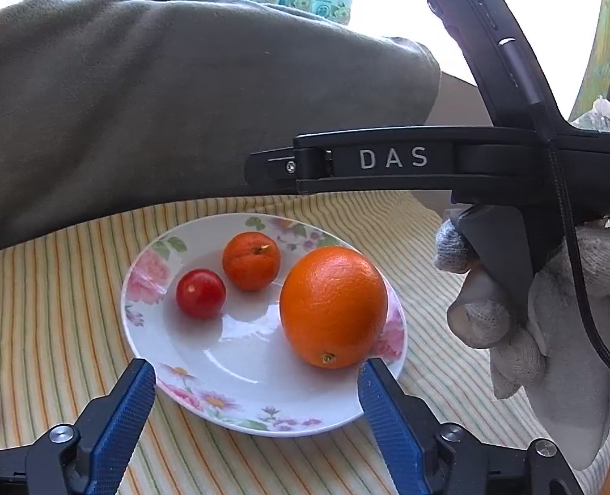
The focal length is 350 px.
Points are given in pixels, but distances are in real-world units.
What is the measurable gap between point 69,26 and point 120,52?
0.143 feet

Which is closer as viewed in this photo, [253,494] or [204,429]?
[253,494]

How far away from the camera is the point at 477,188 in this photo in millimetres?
90

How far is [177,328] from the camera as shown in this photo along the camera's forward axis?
19.1cm

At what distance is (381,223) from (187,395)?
0.908ft

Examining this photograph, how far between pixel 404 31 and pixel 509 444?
1.58m

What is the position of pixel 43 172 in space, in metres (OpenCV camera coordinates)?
(-0.189, -0.060, 0.200)

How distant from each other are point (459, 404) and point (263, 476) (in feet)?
0.46

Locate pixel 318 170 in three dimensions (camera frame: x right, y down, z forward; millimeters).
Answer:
(5, -25, 111)

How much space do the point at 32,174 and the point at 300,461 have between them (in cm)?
26.2

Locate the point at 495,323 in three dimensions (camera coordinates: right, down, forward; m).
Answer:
(0.067, 0.025, 0.107)

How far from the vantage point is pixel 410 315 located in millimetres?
269

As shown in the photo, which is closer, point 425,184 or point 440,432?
point 440,432

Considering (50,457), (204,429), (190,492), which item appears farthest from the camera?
(204,429)

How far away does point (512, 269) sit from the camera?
4.18 inches

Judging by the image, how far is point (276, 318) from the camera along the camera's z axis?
0.23 m

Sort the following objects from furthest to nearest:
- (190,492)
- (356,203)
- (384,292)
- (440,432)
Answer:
1. (356,203)
2. (384,292)
3. (190,492)
4. (440,432)

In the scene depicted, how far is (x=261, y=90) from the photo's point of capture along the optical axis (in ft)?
0.93

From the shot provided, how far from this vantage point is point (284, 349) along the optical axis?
21.3 cm

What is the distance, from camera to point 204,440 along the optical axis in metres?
0.15

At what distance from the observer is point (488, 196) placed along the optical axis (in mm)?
90

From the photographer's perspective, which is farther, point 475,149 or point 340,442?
point 340,442

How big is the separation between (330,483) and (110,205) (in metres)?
0.26
